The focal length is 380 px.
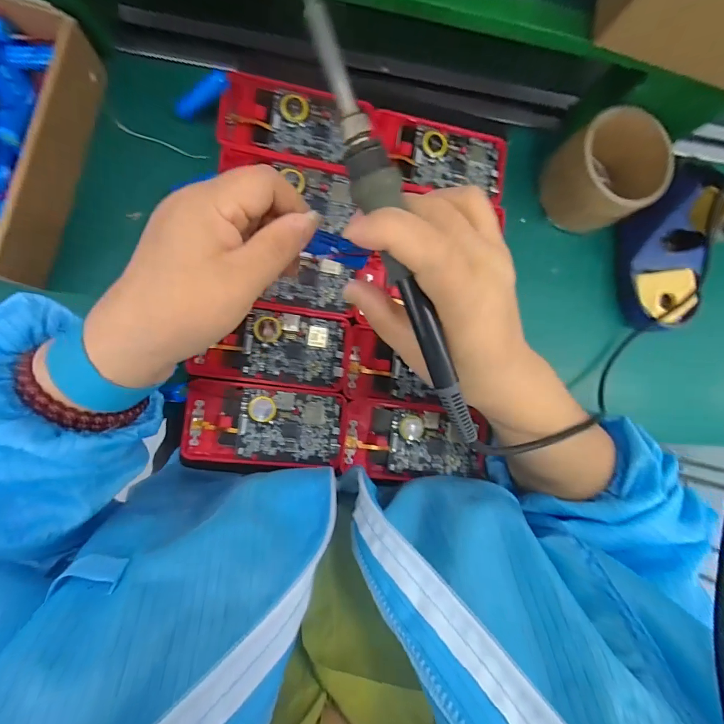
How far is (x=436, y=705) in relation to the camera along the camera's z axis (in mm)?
146

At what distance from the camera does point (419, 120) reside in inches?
13.28

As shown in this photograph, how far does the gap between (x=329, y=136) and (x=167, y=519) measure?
1.036ft

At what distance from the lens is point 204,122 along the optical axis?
0.317 m

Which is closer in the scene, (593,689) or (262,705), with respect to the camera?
(262,705)

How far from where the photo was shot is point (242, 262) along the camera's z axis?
18.0cm

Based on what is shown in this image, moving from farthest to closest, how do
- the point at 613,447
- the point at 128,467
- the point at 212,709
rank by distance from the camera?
the point at 613,447 → the point at 128,467 → the point at 212,709

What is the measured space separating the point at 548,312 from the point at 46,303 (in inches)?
15.75

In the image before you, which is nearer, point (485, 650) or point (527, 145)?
point (485, 650)

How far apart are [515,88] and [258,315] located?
1.056 feet

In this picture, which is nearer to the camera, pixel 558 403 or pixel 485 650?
pixel 485 650

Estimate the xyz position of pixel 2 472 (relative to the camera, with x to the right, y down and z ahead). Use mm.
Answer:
(-162, 50, 171)

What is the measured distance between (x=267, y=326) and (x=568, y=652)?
10.68 inches

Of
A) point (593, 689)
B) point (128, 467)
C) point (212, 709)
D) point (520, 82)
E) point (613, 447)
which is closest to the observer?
point (212, 709)

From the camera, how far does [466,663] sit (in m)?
0.152

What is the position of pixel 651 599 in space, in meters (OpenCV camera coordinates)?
(0.154, 0.126, 0.202)

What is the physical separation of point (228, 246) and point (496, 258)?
0.421ft

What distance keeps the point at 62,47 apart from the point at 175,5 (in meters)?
0.132

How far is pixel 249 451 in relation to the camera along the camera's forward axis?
30.1 cm

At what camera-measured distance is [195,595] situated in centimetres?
18.1

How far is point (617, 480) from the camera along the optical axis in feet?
0.857

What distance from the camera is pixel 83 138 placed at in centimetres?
29.8

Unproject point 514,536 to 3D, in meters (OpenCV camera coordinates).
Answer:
(0.089, 0.102, 0.222)
